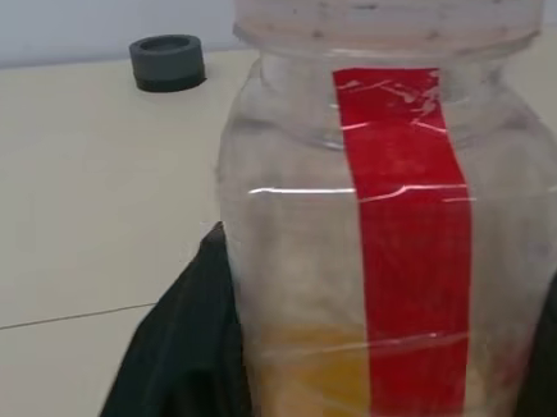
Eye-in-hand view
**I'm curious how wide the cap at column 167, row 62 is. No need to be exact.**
6 cm

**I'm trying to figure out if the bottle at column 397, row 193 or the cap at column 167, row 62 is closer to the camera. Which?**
The bottle

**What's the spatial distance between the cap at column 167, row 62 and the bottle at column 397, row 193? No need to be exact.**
41 cm

